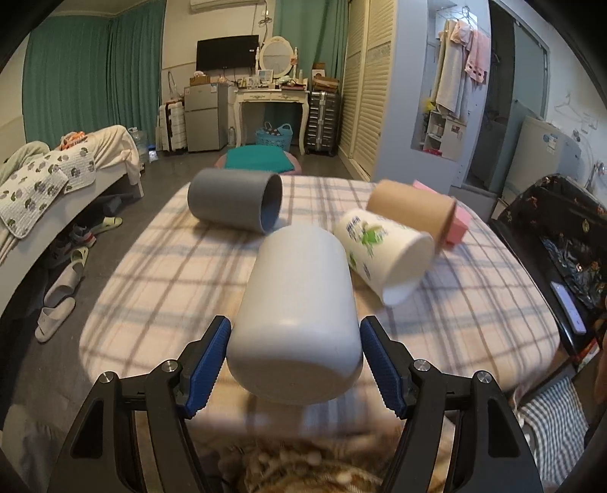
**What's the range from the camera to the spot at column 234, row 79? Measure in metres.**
2.039 m

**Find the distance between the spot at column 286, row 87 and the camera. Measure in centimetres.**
185.0 cm

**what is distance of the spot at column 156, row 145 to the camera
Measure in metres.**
2.358 m

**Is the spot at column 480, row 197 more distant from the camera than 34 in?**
yes

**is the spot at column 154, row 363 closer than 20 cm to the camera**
yes

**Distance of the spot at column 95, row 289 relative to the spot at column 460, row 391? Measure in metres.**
1.215 m

